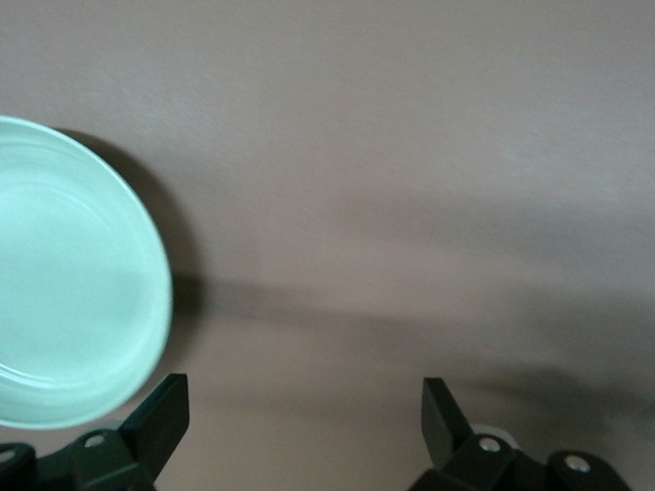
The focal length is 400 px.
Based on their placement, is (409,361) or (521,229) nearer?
(521,229)

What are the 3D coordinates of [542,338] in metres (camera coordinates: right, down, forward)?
(0.144, 0.060, 0.267)

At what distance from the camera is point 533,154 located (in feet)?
0.798

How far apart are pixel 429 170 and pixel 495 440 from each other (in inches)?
6.87

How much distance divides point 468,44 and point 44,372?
0.351m

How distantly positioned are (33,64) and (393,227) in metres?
0.243

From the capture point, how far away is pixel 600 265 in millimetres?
256

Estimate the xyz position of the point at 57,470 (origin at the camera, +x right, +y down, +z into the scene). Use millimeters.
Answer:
(-69, 56, 100)

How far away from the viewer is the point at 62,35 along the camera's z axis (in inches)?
9.29

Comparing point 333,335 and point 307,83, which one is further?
point 333,335

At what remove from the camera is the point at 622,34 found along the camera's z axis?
0.229 metres

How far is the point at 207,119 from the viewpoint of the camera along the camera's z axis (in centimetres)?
24.4

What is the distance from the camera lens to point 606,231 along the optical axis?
0.825ft

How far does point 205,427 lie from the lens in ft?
0.942

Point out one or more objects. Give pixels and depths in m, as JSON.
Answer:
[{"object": "pale green plate", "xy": [73, 276], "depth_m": 0.262}]

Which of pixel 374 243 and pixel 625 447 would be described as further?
pixel 625 447

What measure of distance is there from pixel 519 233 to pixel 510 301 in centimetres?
4.5

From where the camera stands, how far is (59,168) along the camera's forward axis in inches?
9.66
